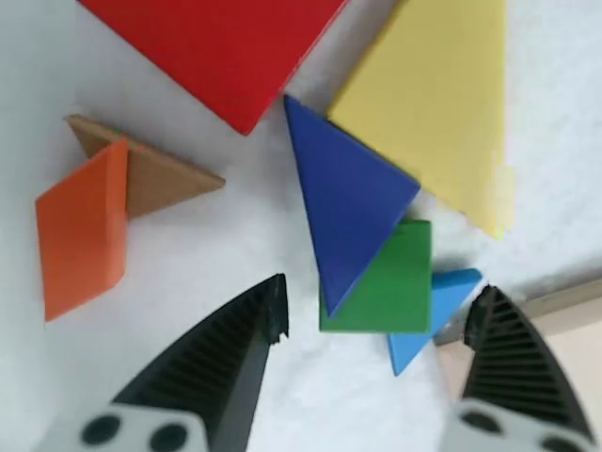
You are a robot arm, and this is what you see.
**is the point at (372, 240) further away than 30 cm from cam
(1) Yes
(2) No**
2

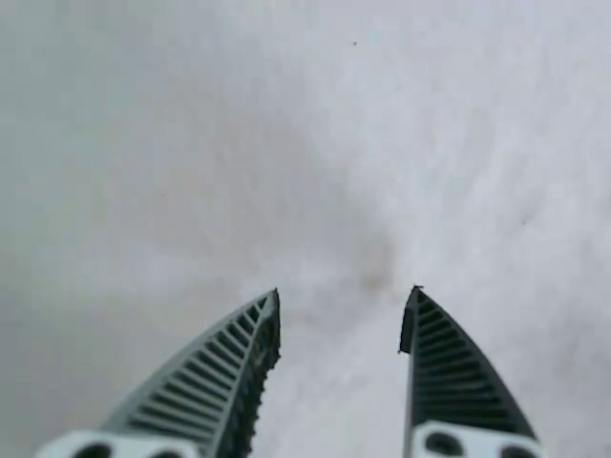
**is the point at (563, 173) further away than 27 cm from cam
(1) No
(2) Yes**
1

